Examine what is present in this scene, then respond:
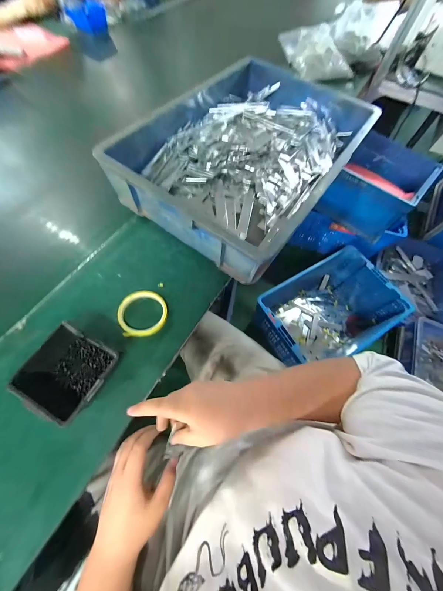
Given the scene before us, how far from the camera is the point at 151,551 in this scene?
1.218 ft

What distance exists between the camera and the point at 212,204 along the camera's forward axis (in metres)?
0.547

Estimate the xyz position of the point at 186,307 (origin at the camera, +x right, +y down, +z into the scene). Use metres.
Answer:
(-0.073, 0.025, 0.455)

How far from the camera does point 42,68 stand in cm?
84.3

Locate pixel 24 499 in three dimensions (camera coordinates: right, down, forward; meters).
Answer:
(-0.292, 0.303, 0.323)

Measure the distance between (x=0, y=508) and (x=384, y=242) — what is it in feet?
5.360

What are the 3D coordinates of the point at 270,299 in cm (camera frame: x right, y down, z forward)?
(27.8, 2.2, 124.0)

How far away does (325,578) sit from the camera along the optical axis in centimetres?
15.6

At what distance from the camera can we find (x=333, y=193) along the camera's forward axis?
1090 mm

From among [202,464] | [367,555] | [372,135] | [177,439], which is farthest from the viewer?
[372,135]

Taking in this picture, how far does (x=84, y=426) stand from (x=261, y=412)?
289mm

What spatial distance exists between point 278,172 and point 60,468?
75.9 centimetres

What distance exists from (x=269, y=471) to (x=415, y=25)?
1.532 m

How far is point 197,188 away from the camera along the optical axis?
1.826ft

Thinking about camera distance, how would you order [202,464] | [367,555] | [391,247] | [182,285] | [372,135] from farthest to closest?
[391,247]
[372,135]
[182,285]
[202,464]
[367,555]

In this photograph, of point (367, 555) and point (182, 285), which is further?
point (182, 285)

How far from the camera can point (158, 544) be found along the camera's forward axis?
0.371 m

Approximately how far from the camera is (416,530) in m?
0.146

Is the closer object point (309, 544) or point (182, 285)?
point (309, 544)

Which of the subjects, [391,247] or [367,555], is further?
[391,247]

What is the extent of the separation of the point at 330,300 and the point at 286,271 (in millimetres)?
317

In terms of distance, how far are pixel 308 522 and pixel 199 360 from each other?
41.1cm

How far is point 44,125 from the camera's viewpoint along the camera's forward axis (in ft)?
3.035
